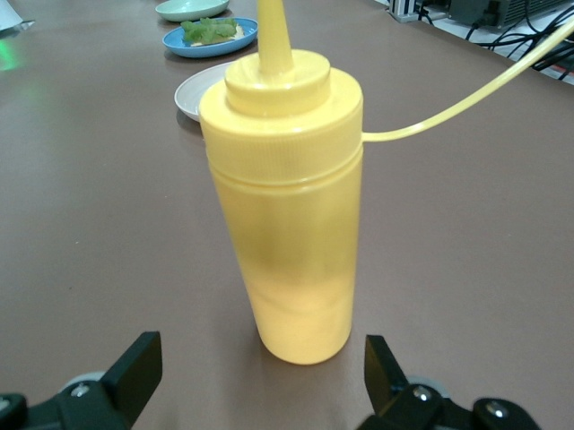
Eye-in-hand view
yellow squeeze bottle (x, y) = [285, 206]
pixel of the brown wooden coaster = Not visible
